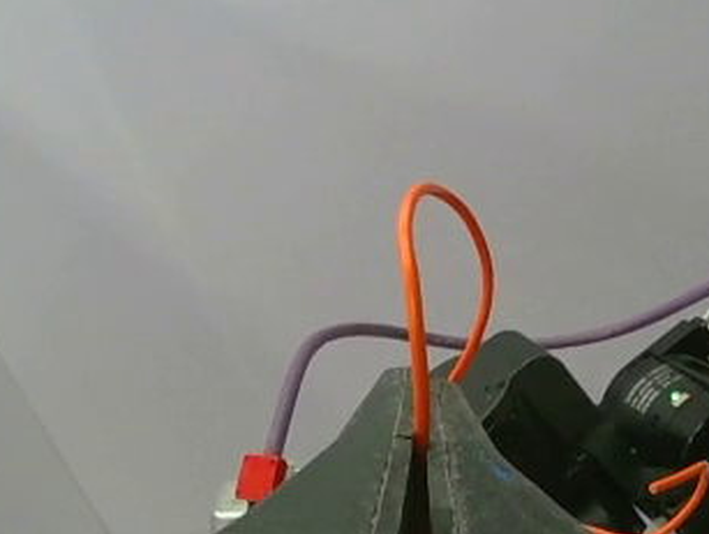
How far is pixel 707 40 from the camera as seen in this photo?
65.9cm

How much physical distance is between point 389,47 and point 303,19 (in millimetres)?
70

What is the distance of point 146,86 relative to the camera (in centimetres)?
77.1

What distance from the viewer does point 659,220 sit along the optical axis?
72.1 cm

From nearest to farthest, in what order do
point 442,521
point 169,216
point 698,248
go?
point 442,521 → point 698,248 → point 169,216

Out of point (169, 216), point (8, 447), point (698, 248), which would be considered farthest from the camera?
point (8, 447)

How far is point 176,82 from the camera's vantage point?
0.763 metres

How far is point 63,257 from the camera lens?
0.860 meters

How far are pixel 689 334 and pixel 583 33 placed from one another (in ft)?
1.136

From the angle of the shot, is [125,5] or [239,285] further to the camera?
[239,285]

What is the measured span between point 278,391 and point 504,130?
0.335 metres

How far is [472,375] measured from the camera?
35.2 cm

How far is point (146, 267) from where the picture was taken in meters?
0.846

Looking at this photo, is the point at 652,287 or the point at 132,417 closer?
the point at 652,287

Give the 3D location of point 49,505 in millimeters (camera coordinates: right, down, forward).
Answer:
(-307, 241, 935)

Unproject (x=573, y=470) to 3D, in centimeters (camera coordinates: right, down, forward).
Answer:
(8.8, 8.1, 35.4)

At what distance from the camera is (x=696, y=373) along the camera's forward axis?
0.376 m

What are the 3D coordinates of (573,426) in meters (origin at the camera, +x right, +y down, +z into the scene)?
(0.087, 0.063, 0.354)

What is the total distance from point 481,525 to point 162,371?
837 mm

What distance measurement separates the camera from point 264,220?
2.624 feet

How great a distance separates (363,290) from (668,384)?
45.0cm

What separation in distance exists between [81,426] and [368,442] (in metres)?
0.893
